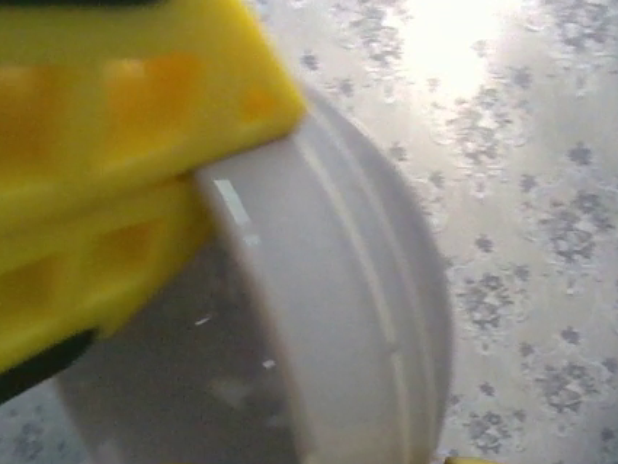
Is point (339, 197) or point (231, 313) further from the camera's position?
point (231, 313)

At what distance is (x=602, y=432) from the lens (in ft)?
1.322

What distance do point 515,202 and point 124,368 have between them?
0.938 feet

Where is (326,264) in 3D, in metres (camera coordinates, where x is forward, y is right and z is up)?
(0.070, 0.002, -0.004)

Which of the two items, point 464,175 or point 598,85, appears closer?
point 598,85

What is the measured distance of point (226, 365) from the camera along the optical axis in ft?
0.500

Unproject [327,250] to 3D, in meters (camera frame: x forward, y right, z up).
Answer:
(0.070, 0.002, -0.002)

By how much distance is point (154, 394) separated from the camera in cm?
15.4

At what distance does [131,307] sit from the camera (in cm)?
7.2

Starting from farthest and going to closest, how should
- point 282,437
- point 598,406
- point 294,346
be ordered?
point 598,406
point 282,437
point 294,346

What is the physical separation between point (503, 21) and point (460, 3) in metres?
0.027

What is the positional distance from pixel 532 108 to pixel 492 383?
21.6 cm

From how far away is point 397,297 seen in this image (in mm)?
78

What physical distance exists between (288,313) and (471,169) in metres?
0.330

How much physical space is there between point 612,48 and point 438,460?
1.208ft

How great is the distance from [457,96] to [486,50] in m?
0.032

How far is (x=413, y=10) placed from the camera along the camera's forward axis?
349 millimetres

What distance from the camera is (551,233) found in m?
0.361

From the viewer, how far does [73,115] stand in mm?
49

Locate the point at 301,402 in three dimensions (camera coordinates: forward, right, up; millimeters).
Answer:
(64, -1, -19)

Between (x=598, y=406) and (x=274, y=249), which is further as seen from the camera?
(x=598, y=406)

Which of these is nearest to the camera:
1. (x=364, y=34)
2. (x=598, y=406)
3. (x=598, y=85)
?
(x=598, y=85)

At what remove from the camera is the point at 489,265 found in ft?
1.295
